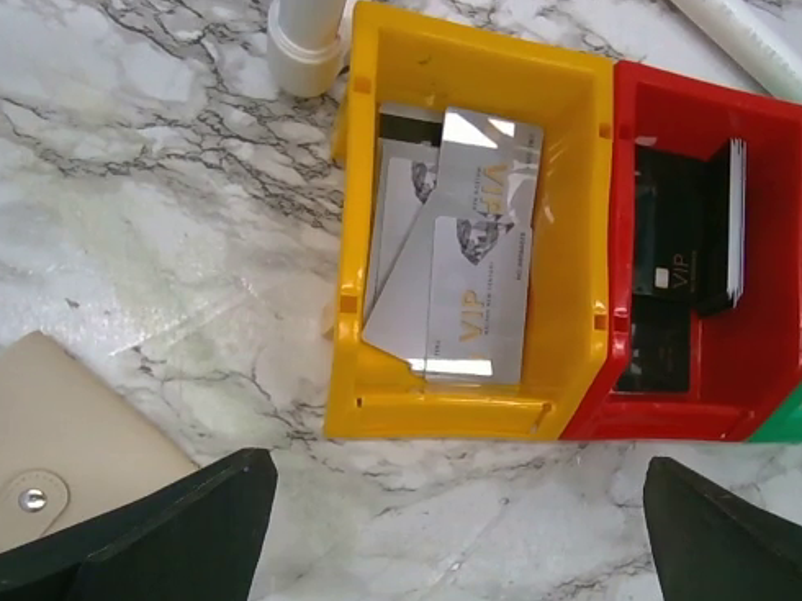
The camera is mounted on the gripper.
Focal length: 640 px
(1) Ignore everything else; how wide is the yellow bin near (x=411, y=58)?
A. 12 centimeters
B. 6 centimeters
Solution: A
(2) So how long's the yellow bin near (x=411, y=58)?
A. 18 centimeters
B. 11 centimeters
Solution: A
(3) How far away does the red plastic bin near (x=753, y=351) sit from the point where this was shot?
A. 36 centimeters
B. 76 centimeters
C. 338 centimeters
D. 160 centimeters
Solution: A
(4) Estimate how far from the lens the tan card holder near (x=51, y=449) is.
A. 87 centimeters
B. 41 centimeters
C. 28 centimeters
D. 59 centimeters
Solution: C
